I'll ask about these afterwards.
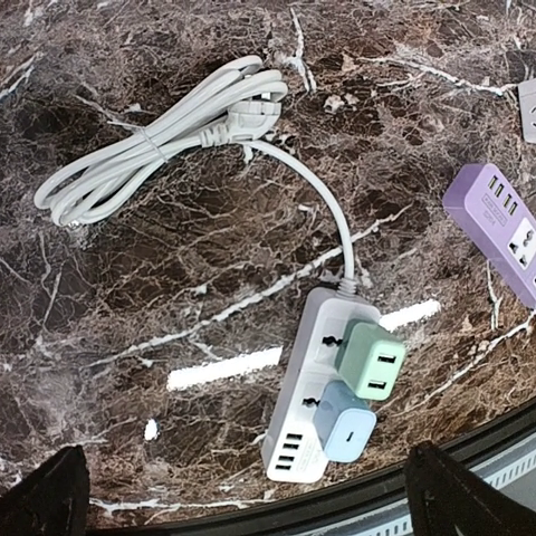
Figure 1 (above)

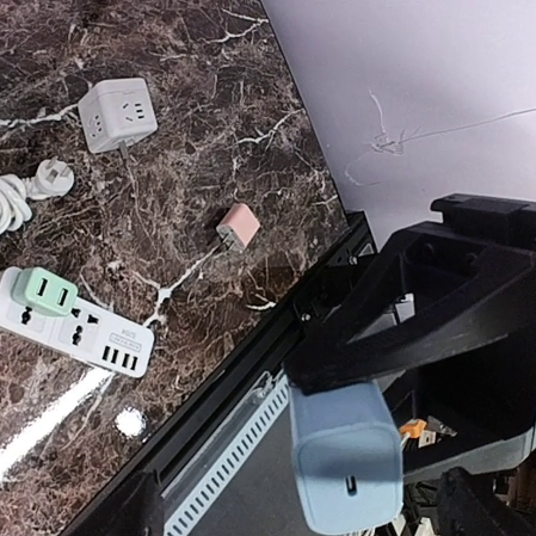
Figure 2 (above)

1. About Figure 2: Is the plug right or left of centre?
left
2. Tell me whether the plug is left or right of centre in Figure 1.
right
